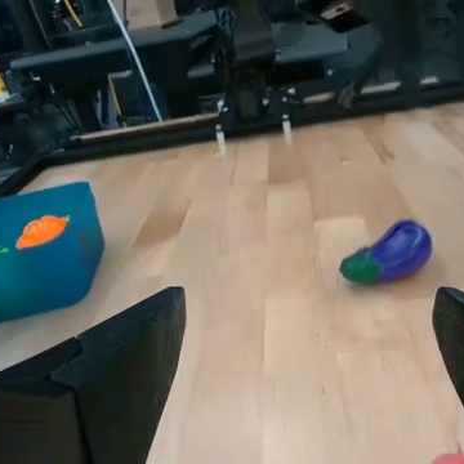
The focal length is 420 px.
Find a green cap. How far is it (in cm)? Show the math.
Position in the image: (360, 267)
Edge pixels: (352, 254), (367, 284)
Apparent size = √((367 − 352)² + (284 − 254)²) = 34 px
Actual size ≈ 2.4 cm
Depth = focal length × actual size / apparent size = 420 × 2.4 / 34 = 29.6 cm
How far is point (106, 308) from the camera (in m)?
0.35
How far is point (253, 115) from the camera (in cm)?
66.7
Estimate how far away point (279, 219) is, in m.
0.43
